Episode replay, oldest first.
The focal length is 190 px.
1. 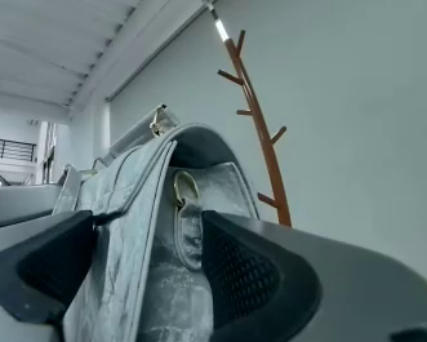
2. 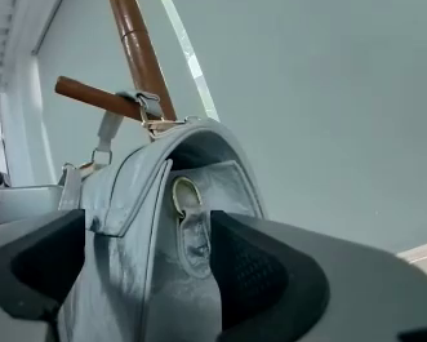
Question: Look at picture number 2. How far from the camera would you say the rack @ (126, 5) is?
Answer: approx. 0.15 meters

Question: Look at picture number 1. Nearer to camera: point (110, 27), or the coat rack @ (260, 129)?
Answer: the coat rack @ (260, 129)

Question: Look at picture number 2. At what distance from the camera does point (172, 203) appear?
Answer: approx. 0.10 meters

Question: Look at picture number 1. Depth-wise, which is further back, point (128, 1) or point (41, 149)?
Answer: point (41, 149)

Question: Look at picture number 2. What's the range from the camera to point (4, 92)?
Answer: approx. 1.56 meters

